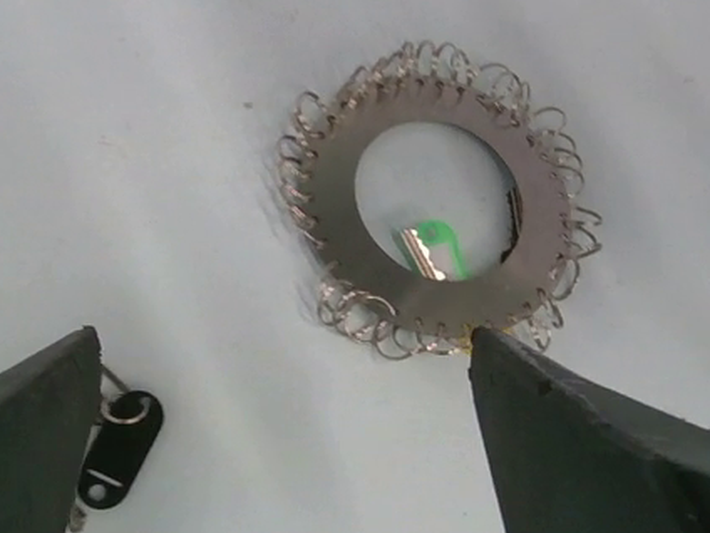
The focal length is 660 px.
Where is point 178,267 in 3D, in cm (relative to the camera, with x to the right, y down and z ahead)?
(-7.8, 0.0, 28.3)

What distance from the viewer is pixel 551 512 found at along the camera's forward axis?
0.360ft

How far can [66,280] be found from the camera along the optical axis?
266 millimetres

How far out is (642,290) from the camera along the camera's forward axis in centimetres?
35.5

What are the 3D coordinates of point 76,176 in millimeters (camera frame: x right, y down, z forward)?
(-124, -40, 279)

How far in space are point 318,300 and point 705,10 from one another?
319 mm

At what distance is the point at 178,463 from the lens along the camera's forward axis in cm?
26.1

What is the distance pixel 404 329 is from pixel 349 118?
0.108 m

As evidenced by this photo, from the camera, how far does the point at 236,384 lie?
277 mm

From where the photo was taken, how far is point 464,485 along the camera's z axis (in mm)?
297

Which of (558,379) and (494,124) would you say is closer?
(558,379)

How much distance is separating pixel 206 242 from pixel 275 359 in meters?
0.061

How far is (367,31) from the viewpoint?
0.347 m

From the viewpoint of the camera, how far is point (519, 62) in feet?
1.220

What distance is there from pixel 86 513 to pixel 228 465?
0.059 m

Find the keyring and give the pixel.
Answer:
(329, 196)

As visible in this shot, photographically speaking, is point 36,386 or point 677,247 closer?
point 36,386

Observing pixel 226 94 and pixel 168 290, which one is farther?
pixel 226 94
